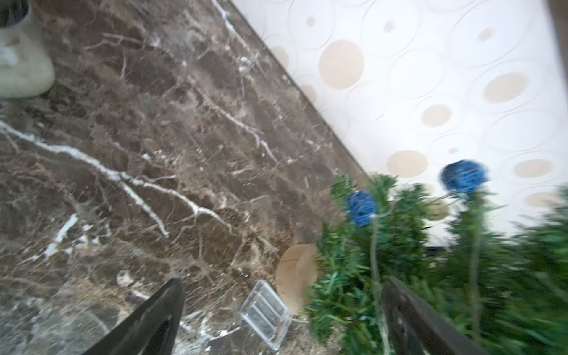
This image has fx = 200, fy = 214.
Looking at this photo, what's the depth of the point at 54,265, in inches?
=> Around 7.4 inches
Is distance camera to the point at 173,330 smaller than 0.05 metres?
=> No
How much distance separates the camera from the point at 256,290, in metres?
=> Around 0.305 metres
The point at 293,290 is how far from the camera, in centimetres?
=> Around 29.6 centimetres
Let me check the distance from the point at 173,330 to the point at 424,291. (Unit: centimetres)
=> Around 19.0 centimetres
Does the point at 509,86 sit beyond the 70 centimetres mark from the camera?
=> No
